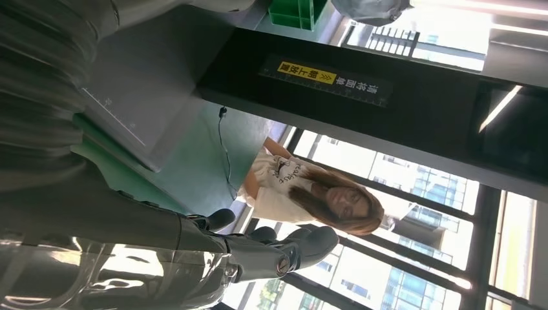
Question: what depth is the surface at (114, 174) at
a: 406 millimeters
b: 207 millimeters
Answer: a: 406 millimeters

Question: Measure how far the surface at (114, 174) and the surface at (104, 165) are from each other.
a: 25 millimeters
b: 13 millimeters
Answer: a: 25 millimeters

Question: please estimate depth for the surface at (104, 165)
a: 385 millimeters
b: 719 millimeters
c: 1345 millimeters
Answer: a: 385 millimeters

